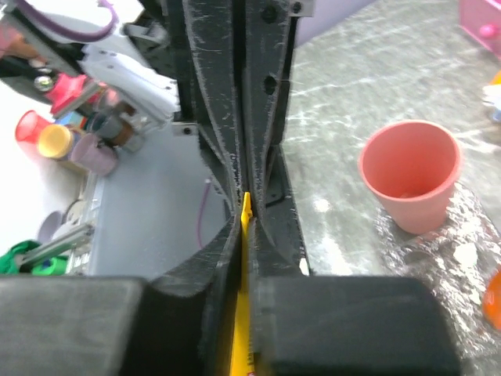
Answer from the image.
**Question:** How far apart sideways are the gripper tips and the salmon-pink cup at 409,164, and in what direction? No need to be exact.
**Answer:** right: 18cm

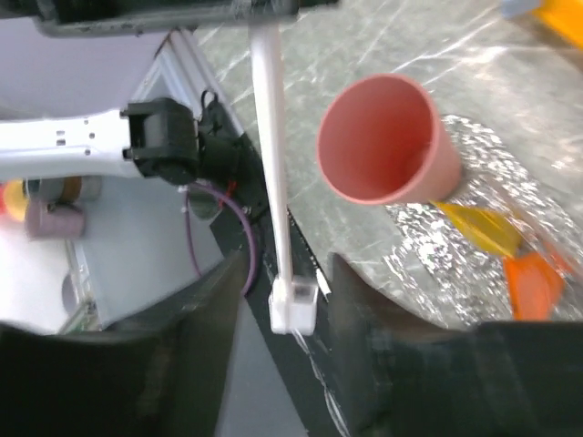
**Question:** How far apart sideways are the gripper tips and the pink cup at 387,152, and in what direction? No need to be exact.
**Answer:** right: 9cm

